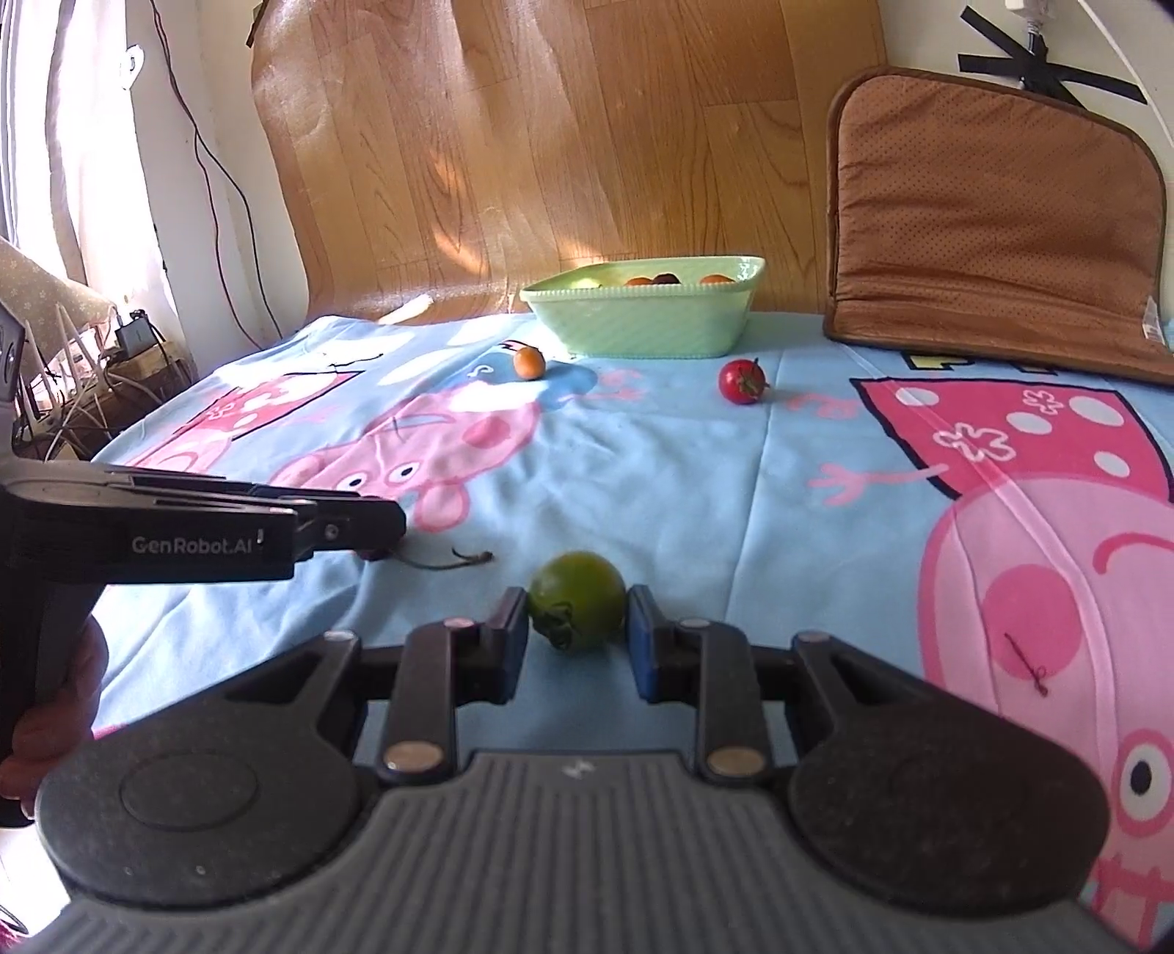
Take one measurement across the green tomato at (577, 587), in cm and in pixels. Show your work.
Actual size ≈ 2.7 cm
Opposite edges: (577, 551), (577, 651)
Size in the image = 651 - 551 = 100 px
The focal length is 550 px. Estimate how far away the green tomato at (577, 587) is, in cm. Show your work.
Depth = focal length · actual size / size in the image = 550 · 2.7 / 100 = 14.8 cm
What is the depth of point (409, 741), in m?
0.060
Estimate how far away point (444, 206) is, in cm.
57.9
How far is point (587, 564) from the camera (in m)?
0.145
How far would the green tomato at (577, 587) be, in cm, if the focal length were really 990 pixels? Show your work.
Depth = focal length · actual size / size in the image = 990 · 2.7 / 100 = 26.7 cm
